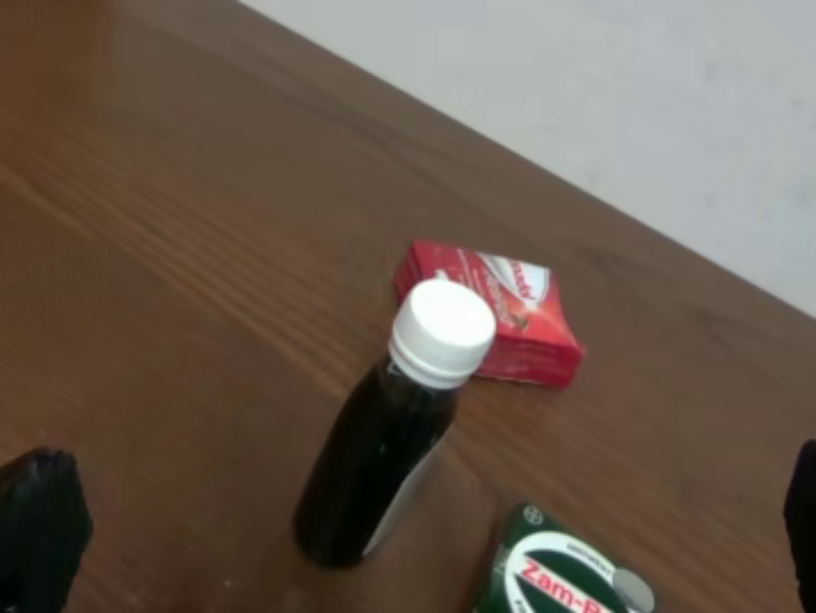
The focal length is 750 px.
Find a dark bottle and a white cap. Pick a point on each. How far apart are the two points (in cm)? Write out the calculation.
Dark bottle: at (396, 417), depth ≈ 22.9 cm
White cap: at (442, 337), depth ≈ 21.8 cm
Difference across the image ≈ 3.0 cm
Depth difference = 22.9 - 21.8 = 1.1 cm
Straight-line distance = √(difference across the image² + depth difference²) = √(3.0² + 1.1²) = 3.2 cm
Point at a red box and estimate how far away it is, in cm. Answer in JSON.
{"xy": [538, 353], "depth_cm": 37.5}
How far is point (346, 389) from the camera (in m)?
0.34
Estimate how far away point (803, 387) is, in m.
0.50
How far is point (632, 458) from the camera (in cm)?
37.8
